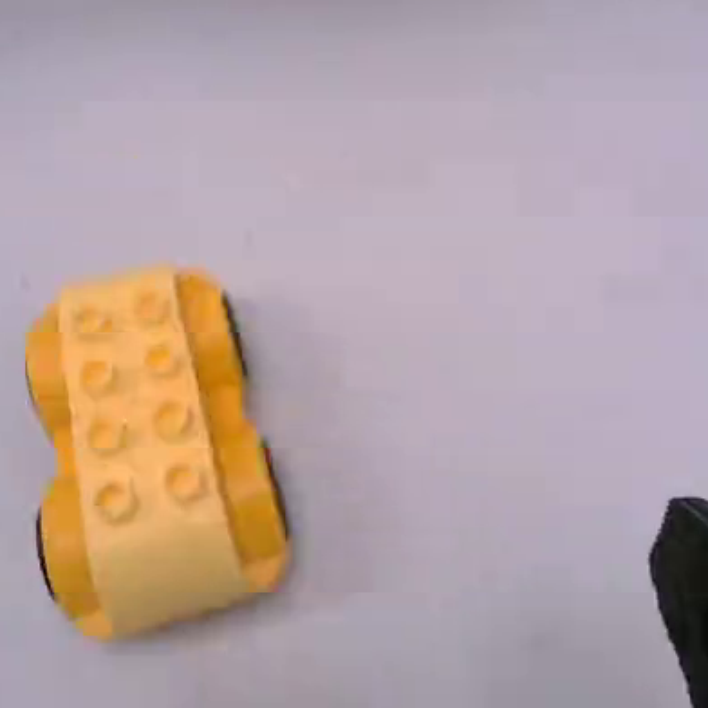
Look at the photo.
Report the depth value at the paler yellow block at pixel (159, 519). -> Approx. 6.5 inches.
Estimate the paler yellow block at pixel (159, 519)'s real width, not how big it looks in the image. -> Approx. 2.0 inches.
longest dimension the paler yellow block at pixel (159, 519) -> Approx. 3.6 inches.
